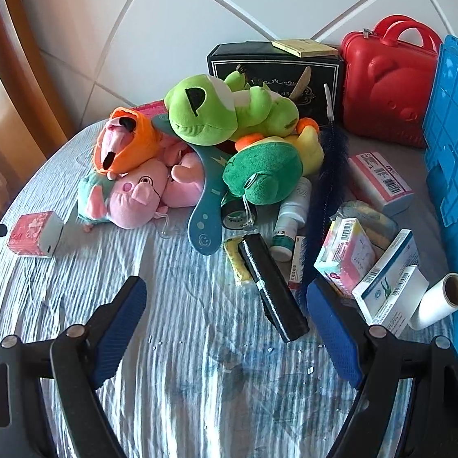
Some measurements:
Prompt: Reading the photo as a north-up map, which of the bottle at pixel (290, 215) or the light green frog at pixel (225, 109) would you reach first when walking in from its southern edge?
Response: the bottle

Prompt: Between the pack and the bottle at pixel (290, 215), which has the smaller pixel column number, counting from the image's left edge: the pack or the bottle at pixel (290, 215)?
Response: the pack

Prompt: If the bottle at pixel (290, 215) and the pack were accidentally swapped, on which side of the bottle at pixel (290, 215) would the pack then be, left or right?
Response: right

